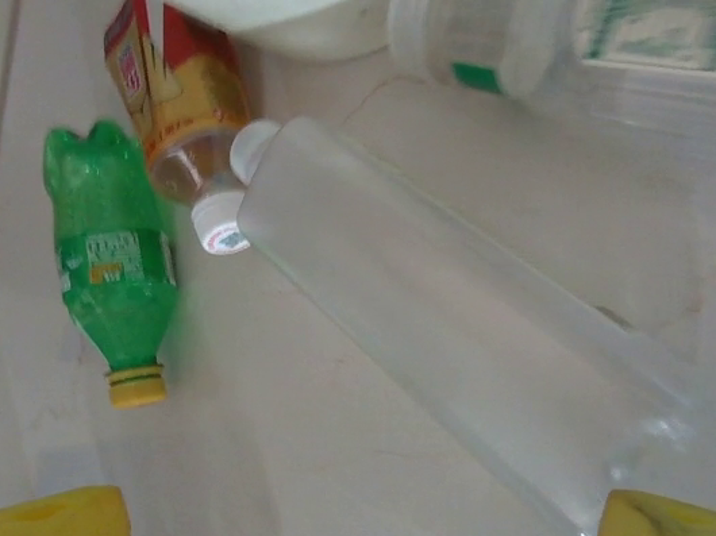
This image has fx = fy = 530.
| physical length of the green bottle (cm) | 15.9 |
